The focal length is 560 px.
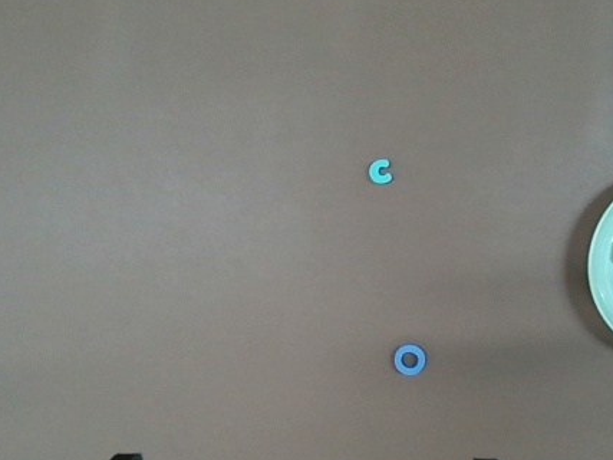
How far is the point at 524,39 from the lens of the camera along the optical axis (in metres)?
0.59

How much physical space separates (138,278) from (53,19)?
284 mm

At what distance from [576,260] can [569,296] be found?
0.04 metres

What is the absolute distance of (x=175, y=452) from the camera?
59.7cm

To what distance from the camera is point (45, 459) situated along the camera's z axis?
0.60 metres

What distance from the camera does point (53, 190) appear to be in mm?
612

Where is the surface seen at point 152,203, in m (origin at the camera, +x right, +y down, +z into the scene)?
(-0.162, -0.027, 0.606)

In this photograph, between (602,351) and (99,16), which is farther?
(99,16)

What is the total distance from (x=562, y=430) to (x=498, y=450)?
0.07 metres

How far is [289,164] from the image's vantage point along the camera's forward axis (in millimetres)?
599

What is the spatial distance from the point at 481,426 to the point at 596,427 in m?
0.13

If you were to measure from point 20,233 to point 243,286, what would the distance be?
0.800 ft

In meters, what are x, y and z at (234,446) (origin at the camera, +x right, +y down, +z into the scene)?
(-0.078, 0.235, 0.594)

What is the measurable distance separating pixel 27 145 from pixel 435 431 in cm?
53.3

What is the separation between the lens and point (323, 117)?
59.8 centimetres

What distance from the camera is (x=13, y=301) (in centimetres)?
61.1

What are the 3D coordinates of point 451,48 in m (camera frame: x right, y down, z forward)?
(0.153, -0.191, 0.593)

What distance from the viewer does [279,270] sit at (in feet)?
1.96

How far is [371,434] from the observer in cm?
58.6
